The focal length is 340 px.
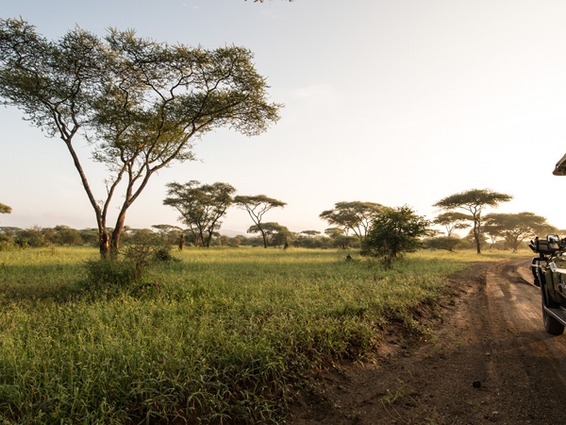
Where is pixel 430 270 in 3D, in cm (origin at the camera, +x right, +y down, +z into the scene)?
(593, 236, 1433)

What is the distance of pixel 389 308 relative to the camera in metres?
6.79

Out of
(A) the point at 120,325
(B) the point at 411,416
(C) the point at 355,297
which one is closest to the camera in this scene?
(B) the point at 411,416

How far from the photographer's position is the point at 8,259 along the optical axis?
46.4 ft

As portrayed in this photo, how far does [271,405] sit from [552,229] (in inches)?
2263

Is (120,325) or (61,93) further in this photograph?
(61,93)

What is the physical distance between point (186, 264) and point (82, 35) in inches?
379

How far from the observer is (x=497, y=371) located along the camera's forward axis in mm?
4352

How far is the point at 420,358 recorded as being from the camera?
4853 millimetres

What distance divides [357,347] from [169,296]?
4.41 meters

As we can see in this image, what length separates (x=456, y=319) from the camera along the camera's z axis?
6963 millimetres

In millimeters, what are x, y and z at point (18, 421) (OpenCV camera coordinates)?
(-2151, 1699, 2614)

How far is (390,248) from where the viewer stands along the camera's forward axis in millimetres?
16407

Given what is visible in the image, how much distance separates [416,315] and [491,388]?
297 cm

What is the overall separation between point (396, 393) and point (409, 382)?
45 centimetres

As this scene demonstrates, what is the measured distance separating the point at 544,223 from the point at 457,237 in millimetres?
15426

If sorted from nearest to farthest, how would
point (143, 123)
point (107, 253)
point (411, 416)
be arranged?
point (411, 416), point (107, 253), point (143, 123)

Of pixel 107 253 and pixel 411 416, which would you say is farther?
pixel 107 253

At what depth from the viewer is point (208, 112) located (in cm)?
1543

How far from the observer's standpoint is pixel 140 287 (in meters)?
7.89

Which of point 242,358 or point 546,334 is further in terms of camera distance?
point 546,334

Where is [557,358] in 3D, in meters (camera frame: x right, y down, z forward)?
(3.52, 1.89, 4.69)

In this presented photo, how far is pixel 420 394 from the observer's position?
3841mm
